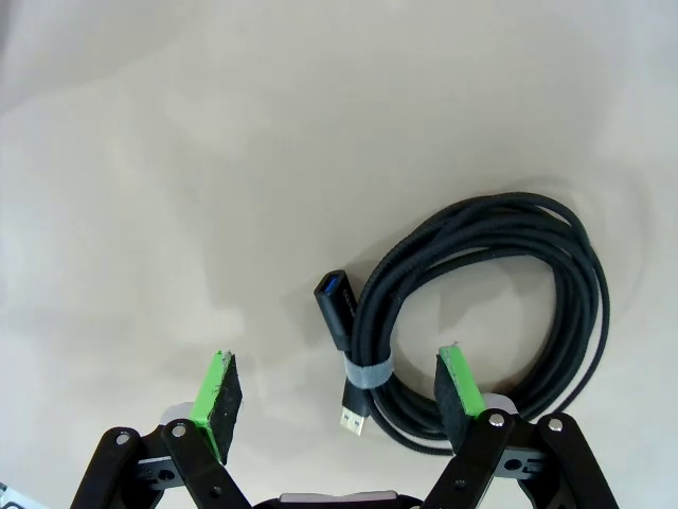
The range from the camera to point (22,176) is 5.6 inches.
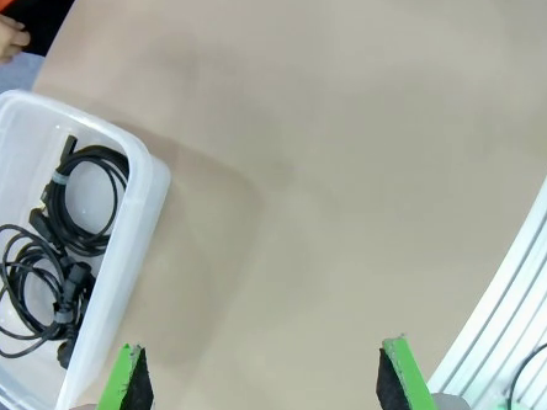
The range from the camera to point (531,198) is 16.2 inches.
